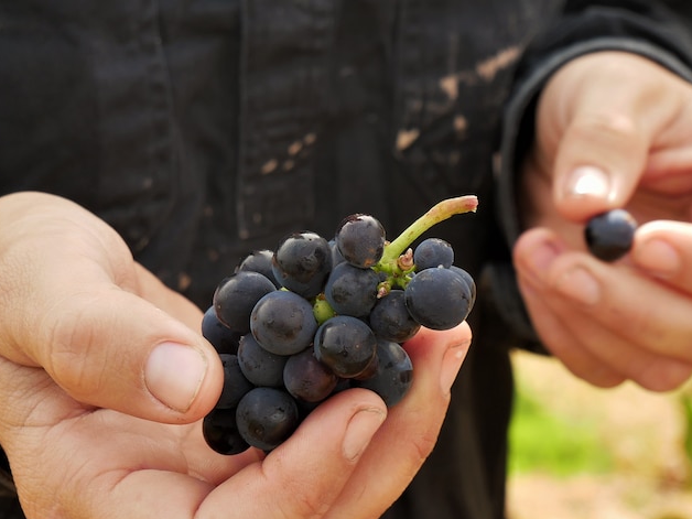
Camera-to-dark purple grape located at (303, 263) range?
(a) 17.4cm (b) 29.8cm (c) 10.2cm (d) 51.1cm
b
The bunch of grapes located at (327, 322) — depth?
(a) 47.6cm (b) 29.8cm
b
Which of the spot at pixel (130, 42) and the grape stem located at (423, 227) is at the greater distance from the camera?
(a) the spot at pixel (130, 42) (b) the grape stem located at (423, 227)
a
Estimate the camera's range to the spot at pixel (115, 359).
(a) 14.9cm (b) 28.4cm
b
